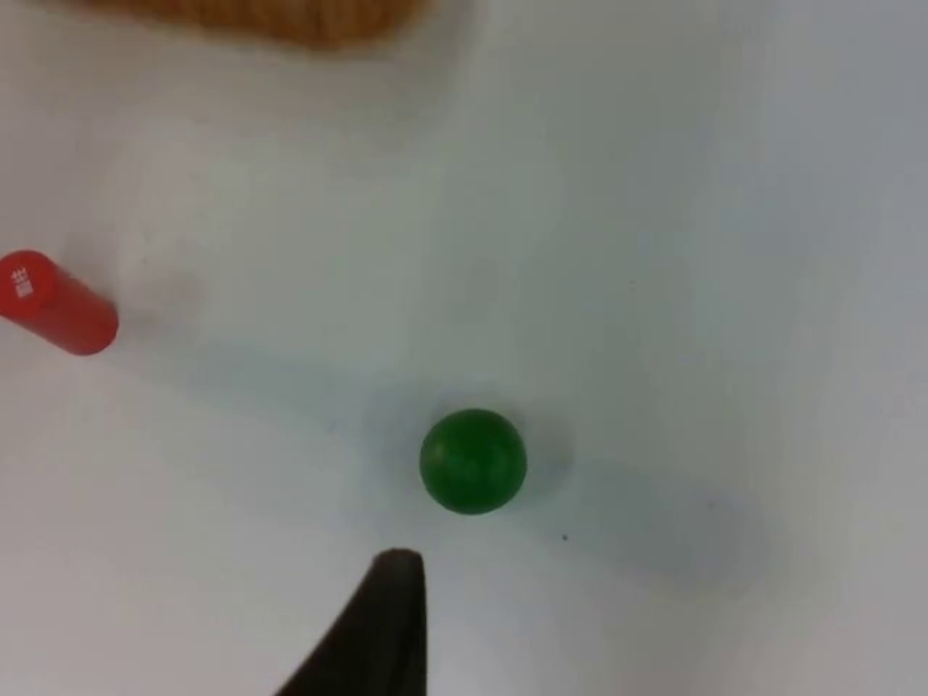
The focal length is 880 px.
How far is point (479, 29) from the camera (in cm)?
44.5
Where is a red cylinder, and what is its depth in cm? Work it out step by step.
Pixel: (57, 305)
Opposite edges: (37, 336), (69, 276)
Size in pixels = sqrt((69 - 37)^2 + (336 - 276)^2) = 68 px
Real size ≈ 2.8 cm
Depth = focal length * real size / size in pixels = 880 * 2.8 / 68 = 36.2 cm
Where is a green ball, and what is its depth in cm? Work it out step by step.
Pixel: (474, 461)
Opposite edges: (419, 462), (527, 462)
Size in pixels = 527 - 419 = 108 px
Real size ≈ 4.4 cm
Depth = focal length * real size / size in pixels = 880 * 4.4 / 108 = 35.9 cm
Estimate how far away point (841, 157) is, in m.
0.420
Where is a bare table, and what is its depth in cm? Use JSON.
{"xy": [696, 218], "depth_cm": 41.4}
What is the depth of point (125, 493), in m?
0.388
